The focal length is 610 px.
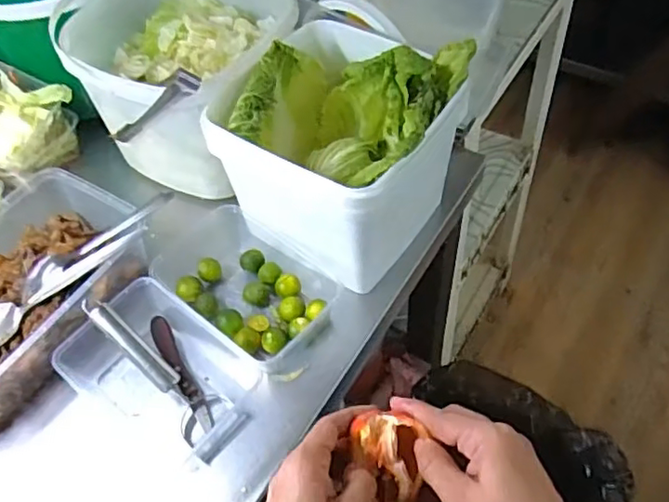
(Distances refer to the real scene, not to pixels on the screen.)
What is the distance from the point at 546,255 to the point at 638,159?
0.423 m

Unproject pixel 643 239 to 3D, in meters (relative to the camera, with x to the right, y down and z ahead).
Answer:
(0.817, -0.031, 1.615)

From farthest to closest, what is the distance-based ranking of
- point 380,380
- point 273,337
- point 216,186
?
point 380,380 > point 216,186 > point 273,337

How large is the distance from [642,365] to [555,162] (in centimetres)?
59.9

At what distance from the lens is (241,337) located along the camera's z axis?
1.876ft

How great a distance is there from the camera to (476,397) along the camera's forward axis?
2.690 ft

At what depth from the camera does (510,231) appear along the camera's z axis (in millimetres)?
1339

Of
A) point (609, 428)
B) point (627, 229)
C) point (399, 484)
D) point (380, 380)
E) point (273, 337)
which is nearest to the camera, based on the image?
point (399, 484)

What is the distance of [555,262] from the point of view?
1579 mm

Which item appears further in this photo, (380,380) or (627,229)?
(627,229)

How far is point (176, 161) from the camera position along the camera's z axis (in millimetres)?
674

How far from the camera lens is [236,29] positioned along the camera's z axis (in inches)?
27.35

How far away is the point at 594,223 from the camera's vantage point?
1.644m

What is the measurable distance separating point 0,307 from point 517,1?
2.411 feet

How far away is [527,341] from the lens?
56.95 inches

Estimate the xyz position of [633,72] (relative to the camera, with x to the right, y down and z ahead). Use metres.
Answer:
(0.799, -0.479, 1.635)

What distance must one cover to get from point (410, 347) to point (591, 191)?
93.9cm

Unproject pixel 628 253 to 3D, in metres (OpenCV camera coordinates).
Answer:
(0.763, 0.006, 1.585)

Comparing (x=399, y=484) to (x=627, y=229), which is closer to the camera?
(x=399, y=484)

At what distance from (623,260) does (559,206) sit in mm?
217

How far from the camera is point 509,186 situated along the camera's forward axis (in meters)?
1.117

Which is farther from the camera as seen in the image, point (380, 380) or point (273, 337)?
point (380, 380)

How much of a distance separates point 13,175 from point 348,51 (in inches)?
15.70
